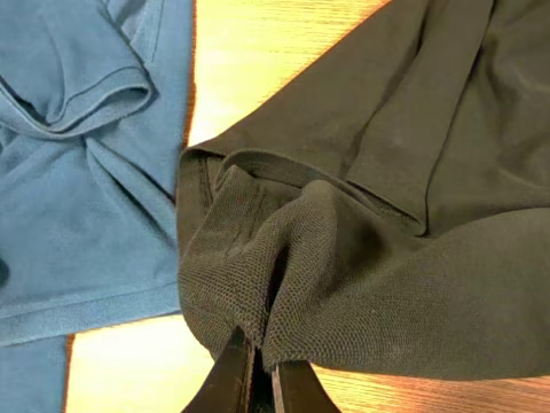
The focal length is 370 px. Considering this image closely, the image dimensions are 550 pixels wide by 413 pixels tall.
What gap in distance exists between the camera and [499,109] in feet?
0.837

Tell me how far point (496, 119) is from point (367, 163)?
0.095 m

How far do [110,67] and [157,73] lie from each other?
1.29 inches

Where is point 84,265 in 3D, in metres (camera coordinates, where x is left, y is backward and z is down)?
(0.135, -0.259, 0.042)

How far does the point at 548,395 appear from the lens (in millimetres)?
235

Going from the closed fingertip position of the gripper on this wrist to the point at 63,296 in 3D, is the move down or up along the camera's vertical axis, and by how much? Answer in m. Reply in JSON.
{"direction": "down", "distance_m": 0.029}

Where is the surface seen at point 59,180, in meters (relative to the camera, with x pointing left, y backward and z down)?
(0.158, -0.266, -0.019)

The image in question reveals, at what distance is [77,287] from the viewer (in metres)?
0.256

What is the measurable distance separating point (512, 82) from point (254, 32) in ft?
0.607

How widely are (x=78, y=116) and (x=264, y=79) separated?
0.444 ft

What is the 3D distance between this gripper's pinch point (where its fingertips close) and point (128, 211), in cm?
18.4

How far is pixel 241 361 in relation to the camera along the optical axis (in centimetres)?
7.1

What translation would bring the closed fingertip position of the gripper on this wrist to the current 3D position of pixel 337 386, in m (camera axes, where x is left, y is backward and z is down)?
(-0.045, -0.154, 0.087)

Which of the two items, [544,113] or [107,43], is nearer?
[544,113]

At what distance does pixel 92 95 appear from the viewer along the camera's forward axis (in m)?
0.256

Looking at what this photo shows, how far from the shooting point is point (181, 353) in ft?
0.842

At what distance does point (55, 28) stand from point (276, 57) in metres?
0.166

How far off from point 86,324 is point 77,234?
6.3 cm

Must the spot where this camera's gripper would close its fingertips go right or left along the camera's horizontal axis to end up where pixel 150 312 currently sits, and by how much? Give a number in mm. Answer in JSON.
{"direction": "left", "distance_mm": 80}

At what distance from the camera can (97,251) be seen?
25.9 cm

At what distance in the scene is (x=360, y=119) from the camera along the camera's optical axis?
26.1 centimetres

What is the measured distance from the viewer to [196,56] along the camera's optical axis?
287 millimetres

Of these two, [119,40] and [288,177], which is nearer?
[288,177]

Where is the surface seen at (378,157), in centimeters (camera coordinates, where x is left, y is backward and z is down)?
(-6.9, -24.9, -3.2)
